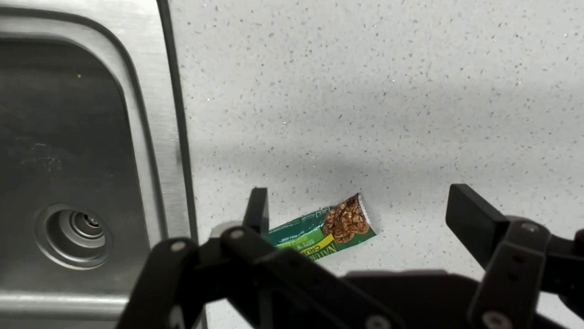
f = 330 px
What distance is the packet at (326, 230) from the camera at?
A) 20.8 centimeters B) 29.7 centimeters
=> B) 29.7 centimeters
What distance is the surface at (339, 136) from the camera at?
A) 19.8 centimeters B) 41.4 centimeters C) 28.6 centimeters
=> C) 28.6 centimeters
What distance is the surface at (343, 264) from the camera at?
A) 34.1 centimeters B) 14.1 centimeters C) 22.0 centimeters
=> A) 34.1 centimeters
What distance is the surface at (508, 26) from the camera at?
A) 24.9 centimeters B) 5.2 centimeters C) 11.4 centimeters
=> A) 24.9 centimeters
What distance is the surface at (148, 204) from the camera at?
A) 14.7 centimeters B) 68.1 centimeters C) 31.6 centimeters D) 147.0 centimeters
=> C) 31.6 centimeters
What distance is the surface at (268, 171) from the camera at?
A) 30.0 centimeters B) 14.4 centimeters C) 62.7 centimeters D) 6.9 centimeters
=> A) 30.0 centimeters
